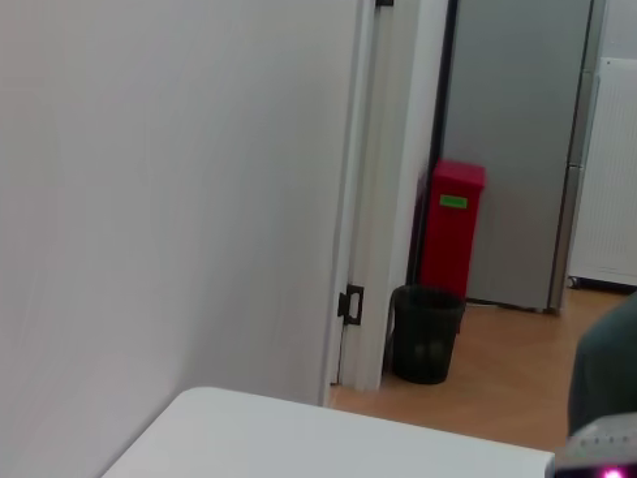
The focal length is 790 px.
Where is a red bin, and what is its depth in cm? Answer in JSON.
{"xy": [452, 224], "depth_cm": 291.5}
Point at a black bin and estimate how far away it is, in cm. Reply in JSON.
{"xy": [425, 334], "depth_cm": 253.0}
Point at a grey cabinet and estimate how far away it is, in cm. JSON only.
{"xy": [532, 87], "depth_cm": 321.4}
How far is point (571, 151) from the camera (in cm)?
324.8
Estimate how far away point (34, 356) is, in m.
0.52
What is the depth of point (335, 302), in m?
1.55
